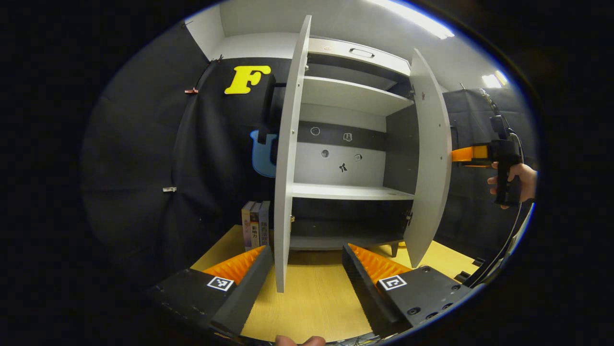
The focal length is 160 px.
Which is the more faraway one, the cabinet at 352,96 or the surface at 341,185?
the surface at 341,185
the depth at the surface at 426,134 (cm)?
around 41.8 cm
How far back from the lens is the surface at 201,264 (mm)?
around 344 mm
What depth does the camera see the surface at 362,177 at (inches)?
around 29.7 in
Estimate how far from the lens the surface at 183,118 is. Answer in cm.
around 66.6 cm
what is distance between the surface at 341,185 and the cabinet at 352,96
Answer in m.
around 0.483 m
